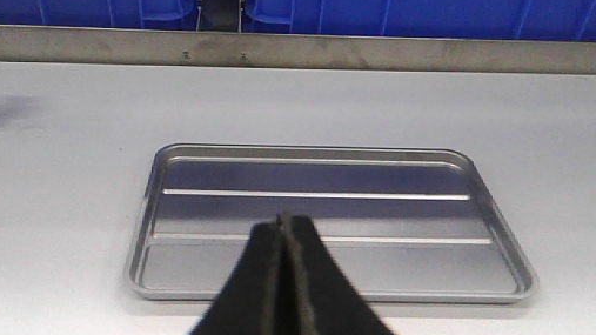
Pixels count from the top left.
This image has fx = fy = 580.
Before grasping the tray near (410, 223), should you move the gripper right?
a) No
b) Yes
b)
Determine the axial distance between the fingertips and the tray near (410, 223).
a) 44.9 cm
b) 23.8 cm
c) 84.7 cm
b)
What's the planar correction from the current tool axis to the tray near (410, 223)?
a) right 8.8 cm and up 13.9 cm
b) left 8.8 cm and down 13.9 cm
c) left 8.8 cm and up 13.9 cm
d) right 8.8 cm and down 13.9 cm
d)
